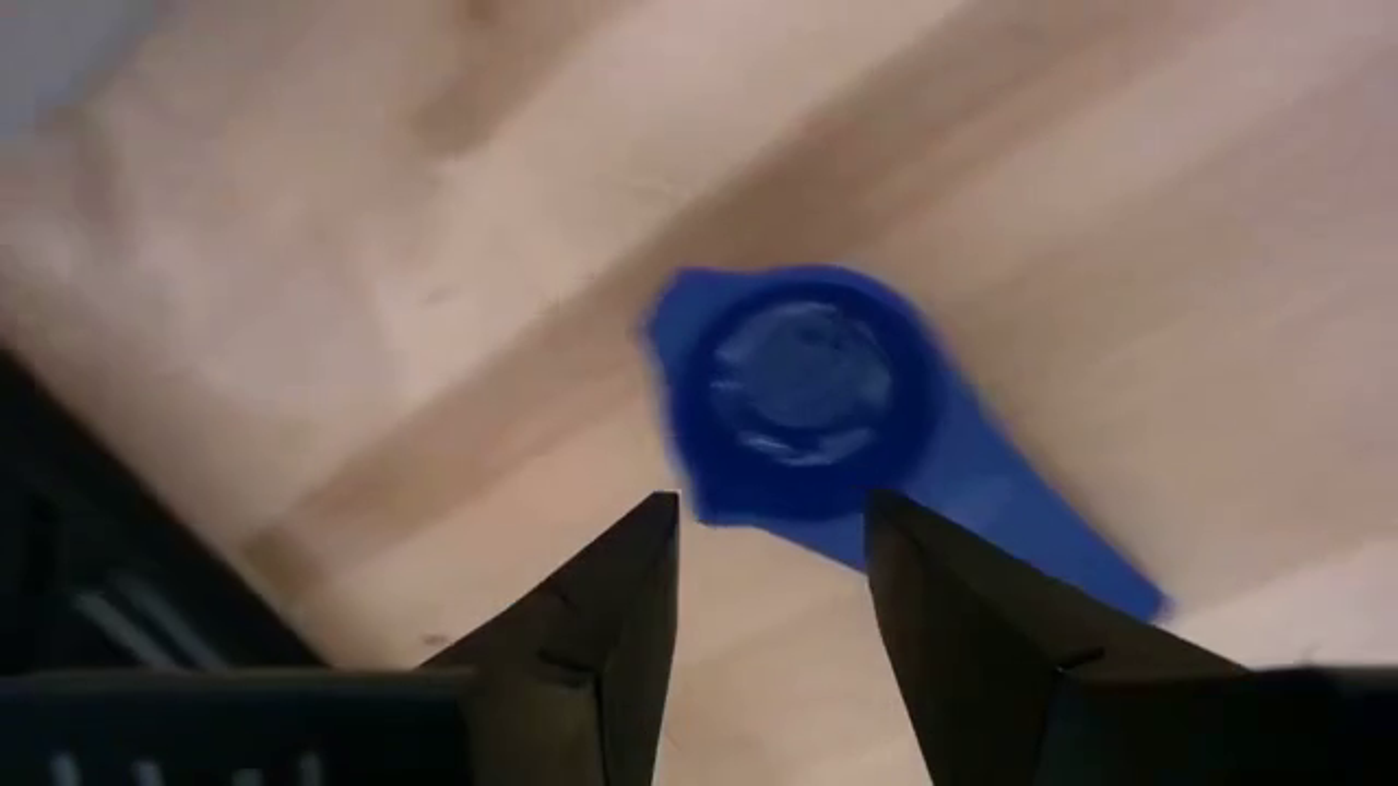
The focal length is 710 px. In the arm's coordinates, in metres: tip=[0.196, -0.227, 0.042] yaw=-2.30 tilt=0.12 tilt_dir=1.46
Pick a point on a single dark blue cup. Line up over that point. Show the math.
Single dark blue cup: pixel (809, 405)
Spot straight below the gripper: (773, 433)
Gap right in the picture ≈ 0.007 m
Gap up in the picture ≈ 0.006 m
Picture right, in the arm's axes = (cos(yaw), sin(yaw)) = (cos(-2.30), sin(-2.30)) = (-0.666, -0.746)
Picture up, in the arm's axes = (-sin(yaw), cos(yaw)) = (0.746, -0.666)
Move = gap right × picture right + gap up × picture up = 0.007 × (-0.666, -0.746) + 0.006 × (0.746, -0.666) = (0.000, -0.009) m
Goal = tip + move = (0.196, -0.227) + (0.000, -0.009) = (0.196, -0.236) m
Length of the move = √(0.000² + (-0.009)²) = 0.009 m
Lined up before moving (within 0.02 m)? 0.009 < 0.02, so yes
